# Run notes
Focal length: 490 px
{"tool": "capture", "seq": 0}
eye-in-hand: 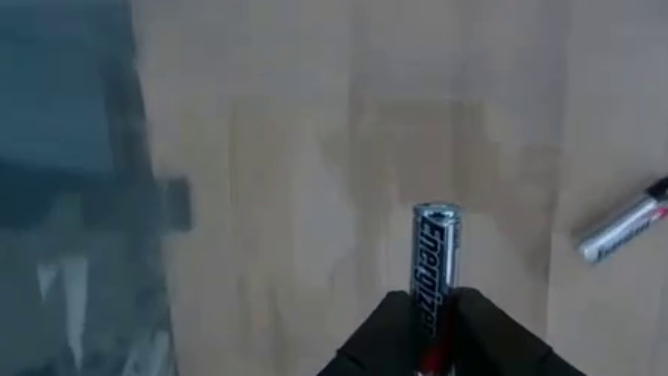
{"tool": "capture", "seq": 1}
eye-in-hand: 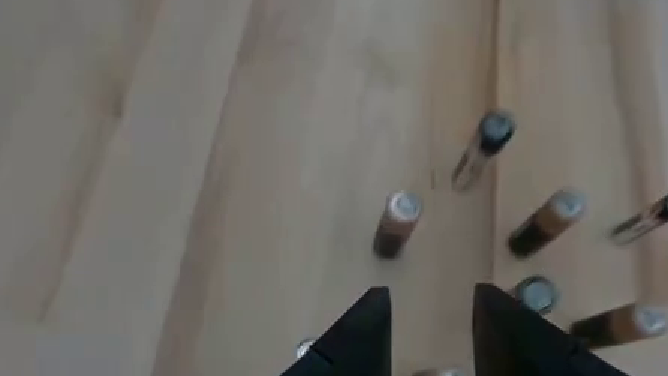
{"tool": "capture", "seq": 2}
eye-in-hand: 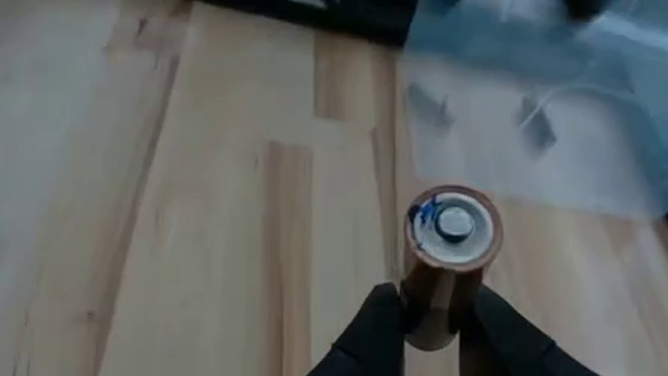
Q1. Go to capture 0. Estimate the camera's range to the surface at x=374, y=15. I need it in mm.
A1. Roughly 216 millimetres.

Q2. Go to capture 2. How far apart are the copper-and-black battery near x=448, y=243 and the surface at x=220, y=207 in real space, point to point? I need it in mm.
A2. Roughly 218 millimetres.

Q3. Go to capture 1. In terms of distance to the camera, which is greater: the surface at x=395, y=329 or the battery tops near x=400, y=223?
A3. The surface at x=395, y=329.

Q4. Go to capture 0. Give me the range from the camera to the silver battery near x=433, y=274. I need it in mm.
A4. Roughly 93 millimetres.

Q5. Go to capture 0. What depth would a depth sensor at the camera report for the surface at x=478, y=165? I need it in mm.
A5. Roughly 215 millimetres.

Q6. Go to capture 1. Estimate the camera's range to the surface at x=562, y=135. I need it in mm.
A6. Roughly 248 millimetres.

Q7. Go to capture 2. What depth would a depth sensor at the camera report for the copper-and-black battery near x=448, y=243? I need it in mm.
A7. Roughly 79 millimetres.

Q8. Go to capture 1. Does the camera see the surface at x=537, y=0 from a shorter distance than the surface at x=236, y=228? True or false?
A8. False.

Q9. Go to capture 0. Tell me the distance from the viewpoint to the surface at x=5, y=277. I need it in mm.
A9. Roughly 282 millimetres.

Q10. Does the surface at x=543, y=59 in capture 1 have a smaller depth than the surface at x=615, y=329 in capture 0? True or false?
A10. False.

